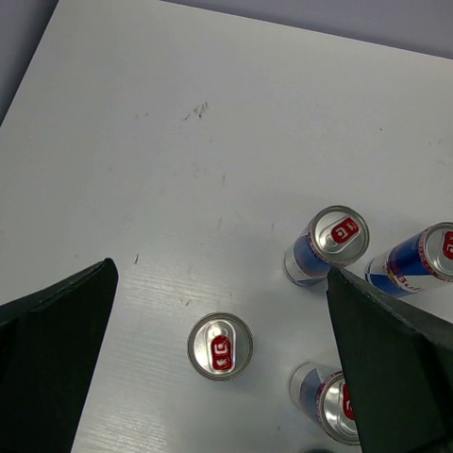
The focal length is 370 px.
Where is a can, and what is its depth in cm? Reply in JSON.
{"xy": [443, 255], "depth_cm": 31.2}
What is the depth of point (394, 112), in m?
0.51
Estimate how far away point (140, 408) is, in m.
0.39
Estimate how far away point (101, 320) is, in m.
0.14
